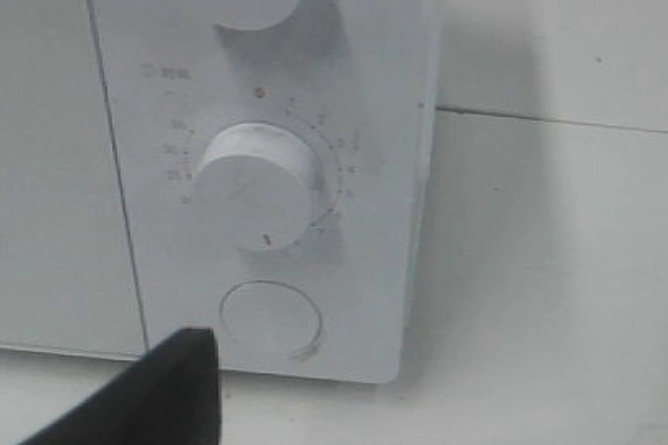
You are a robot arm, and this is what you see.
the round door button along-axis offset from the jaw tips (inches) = 6
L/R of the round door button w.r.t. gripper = left
